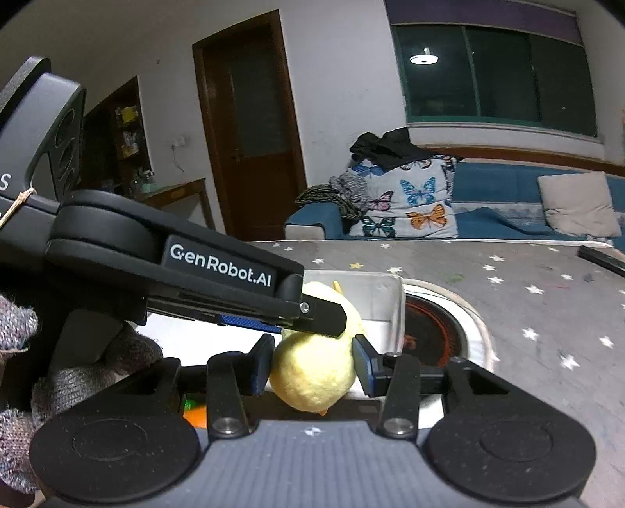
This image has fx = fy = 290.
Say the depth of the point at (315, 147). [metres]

1.993 metres

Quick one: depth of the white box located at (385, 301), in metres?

0.346 metres

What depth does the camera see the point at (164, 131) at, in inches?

86.1 inches

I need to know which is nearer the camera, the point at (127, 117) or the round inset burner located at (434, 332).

the round inset burner located at (434, 332)

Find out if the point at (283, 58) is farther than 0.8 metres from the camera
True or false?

true

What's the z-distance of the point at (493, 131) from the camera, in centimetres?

188.9 centimetres

